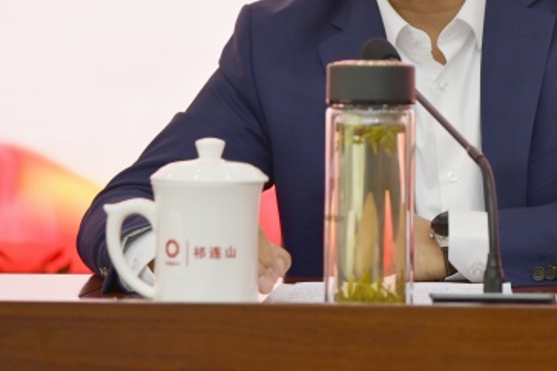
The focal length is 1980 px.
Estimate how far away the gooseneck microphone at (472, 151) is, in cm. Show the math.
Edges: (382, 38), (485, 294)
Actual span across the line of sight ≈ 23.2 cm
Span in pixels = √((485 - 382)² + (294 - 38)²) = 276 px
Distance from the camera = focal length × actual span / span in pixels = 1980 × 23.2 / 276 = 166.4 cm
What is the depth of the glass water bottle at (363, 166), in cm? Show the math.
Edges: (369, 61), (365, 304)
Actual span across the line of sight ≈ 18.9 cm
Span in pixels = √((369 - 365)² + (304 - 61)²) = 243 px
Distance from the camera = focal length × actual span / span in pixels = 1980 × 18.9 / 243 = 154.0 cm
